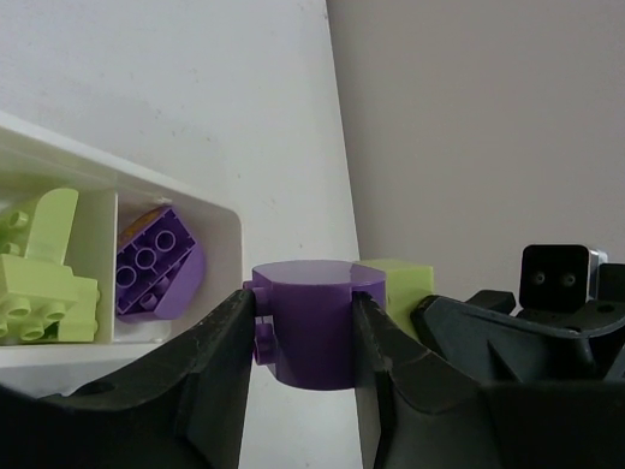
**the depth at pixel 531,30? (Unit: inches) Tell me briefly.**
The distance from the camera to pixel 531,30 is 25.0 inches.

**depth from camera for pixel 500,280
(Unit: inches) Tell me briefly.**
Pixel 500,280 is at a depth of 25.1 inches.

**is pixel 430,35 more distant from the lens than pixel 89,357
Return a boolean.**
true

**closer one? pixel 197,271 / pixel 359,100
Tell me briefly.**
Between pixel 197,271 and pixel 359,100, the one more in the foreground is pixel 197,271.

